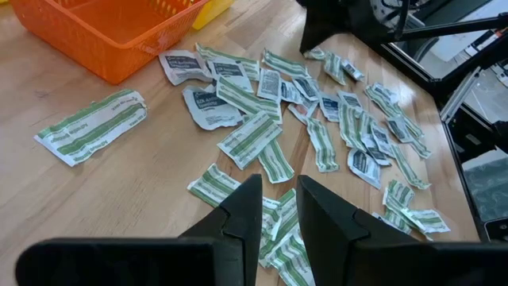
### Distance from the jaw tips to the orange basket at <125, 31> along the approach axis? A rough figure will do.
21 centimetres

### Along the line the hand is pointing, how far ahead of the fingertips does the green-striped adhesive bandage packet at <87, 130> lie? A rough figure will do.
10 centimetres

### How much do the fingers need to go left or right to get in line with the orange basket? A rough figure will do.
Left by 15 centimetres

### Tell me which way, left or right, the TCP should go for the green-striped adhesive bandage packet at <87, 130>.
Left

